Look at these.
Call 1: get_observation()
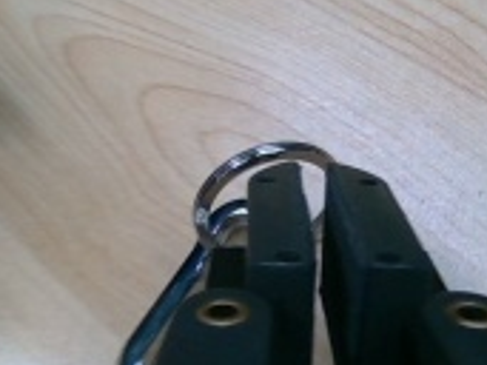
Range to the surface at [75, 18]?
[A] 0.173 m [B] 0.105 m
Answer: [A]
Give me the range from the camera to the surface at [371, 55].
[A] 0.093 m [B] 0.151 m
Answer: [B]
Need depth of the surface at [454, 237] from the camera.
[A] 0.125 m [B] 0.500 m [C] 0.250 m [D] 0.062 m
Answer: [A]
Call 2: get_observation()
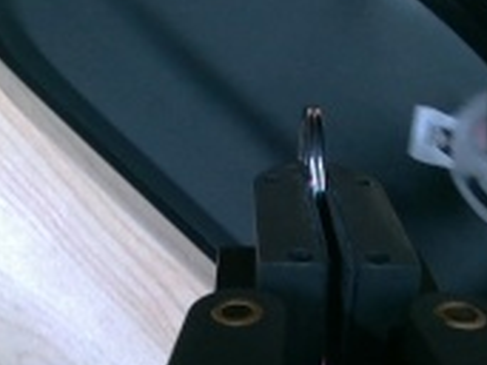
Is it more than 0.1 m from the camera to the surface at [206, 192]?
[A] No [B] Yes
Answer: [B]
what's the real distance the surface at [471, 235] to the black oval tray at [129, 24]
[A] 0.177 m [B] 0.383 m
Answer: [A]
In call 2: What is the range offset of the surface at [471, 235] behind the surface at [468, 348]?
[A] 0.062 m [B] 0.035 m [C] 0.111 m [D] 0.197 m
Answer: [D]
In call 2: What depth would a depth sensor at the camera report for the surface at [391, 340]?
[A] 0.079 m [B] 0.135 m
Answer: [A]
